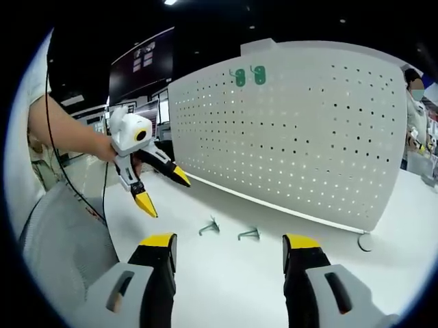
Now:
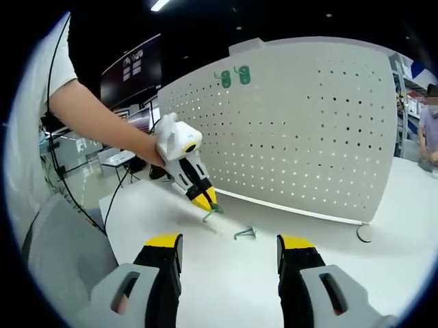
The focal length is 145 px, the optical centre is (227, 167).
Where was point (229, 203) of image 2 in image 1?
[235, 203]
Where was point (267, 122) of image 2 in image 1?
[279, 124]
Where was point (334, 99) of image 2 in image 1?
[347, 107]
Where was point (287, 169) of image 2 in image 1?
[295, 172]
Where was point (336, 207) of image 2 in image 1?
[340, 214]
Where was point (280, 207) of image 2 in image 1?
[285, 210]
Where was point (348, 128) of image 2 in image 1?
[358, 137]
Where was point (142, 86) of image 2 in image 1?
[152, 78]
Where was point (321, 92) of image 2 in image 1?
[335, 99]
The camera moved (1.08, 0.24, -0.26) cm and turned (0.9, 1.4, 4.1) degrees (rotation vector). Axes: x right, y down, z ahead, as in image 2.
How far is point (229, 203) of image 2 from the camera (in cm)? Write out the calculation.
Same point in image 1: (235, 203)
Lens distortion: small
Without the rotation = (235, 203) rotated by (-0.9, -1.4, -4.1) degrees = (234, 205)
Shift in x = 234 - 229 = 5 px, too small to triangulate
Depth: about 38.3 cm
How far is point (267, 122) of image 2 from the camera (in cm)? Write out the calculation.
Same point in image 1: (279, 124)
Lens distortion: small
Without the rotation = (279, 124) rotated by (-0.9, -1.4, -4.1) degrees = (272, 123)
Shift in x = 272 - 267 = 5 px, too small to triangulate
Depth: about 28.2 cm
